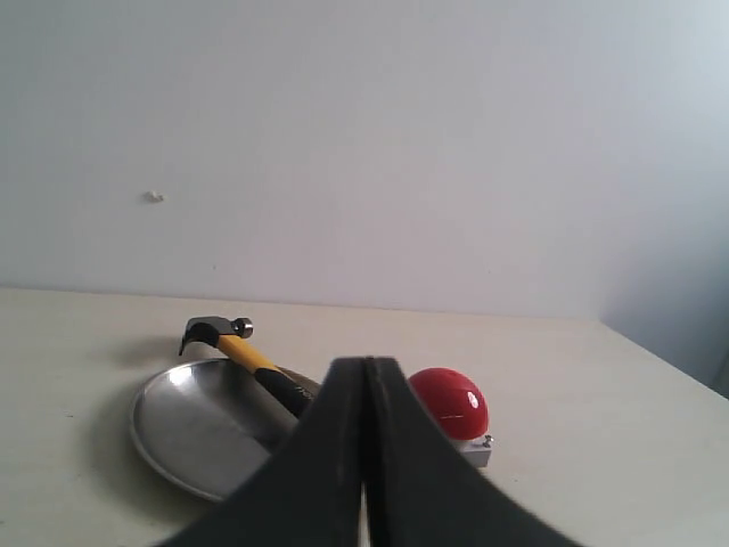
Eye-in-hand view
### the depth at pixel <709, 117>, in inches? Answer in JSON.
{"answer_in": 38.9}

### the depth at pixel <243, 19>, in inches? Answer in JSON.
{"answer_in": 23.6}

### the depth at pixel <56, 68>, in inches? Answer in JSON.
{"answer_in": 21.6}

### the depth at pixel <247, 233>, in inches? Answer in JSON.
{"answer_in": 27.8}

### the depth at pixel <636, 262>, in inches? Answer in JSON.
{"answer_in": 42.0}

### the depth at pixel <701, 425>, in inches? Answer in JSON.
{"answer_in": 31.4}

